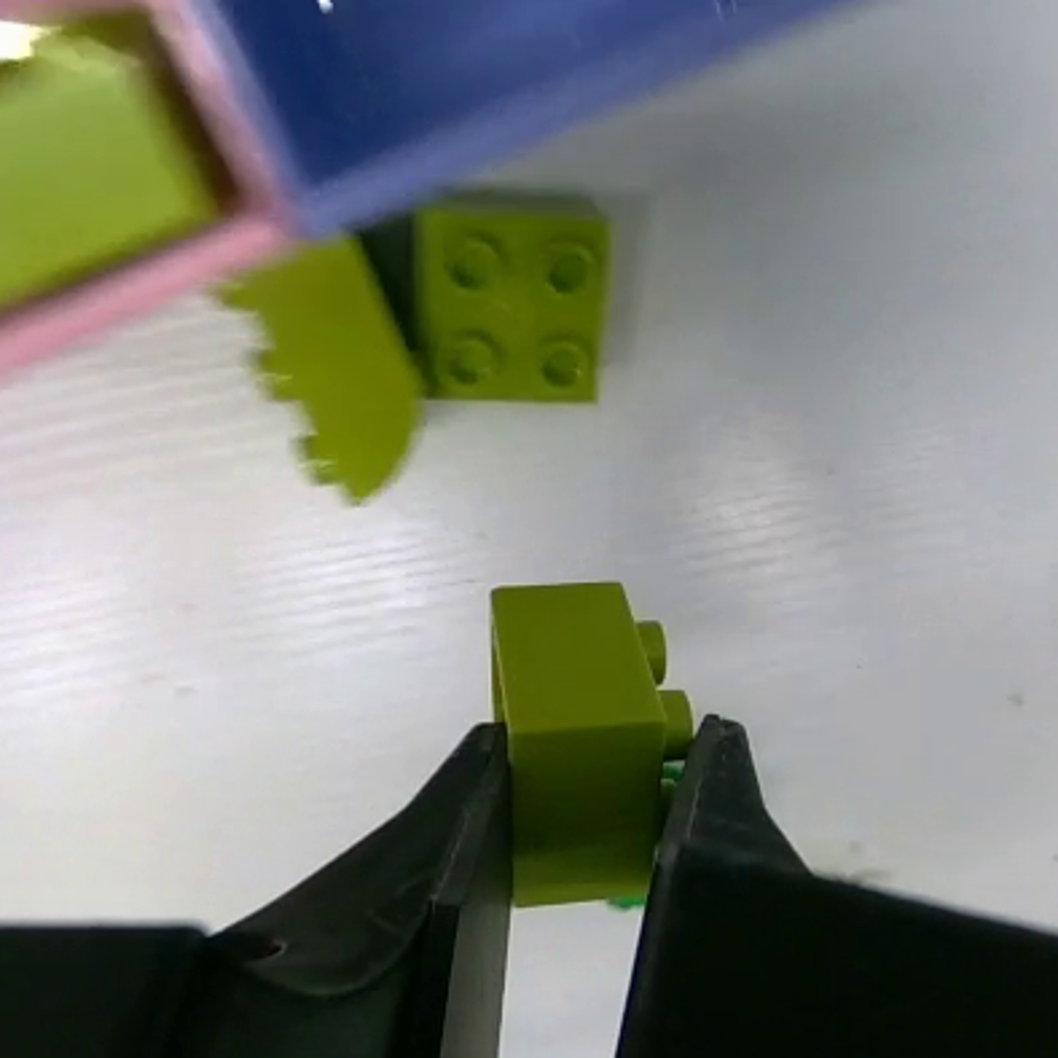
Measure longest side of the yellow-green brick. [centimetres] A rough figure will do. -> I'd guess 4 cm.
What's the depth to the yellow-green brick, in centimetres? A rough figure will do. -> Maybe 12 cm.
